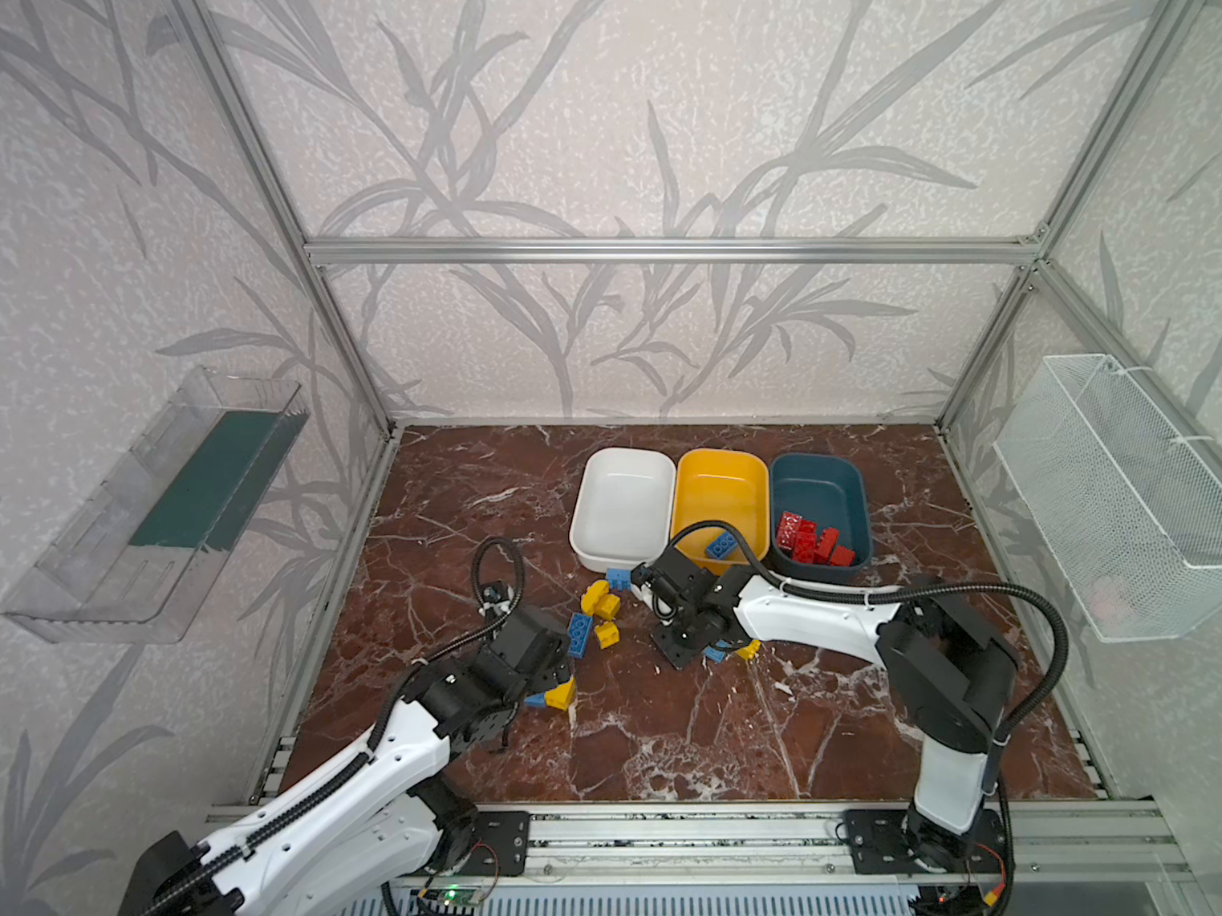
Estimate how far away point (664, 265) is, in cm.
100.5
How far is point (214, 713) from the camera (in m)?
0.79
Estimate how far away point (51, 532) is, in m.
0.57
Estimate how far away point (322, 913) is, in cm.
51.1
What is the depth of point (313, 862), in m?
0.46
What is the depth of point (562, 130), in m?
0.84
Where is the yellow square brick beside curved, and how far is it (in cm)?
(607, 606), 94.5 cm
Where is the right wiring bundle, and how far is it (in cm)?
(955, 912), 73.8 cm
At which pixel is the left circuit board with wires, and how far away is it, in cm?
(444, 901), 71.7 cm
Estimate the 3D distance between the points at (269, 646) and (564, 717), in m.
0.47
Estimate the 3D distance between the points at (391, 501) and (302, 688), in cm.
34.4
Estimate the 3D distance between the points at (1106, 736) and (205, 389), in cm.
135.4
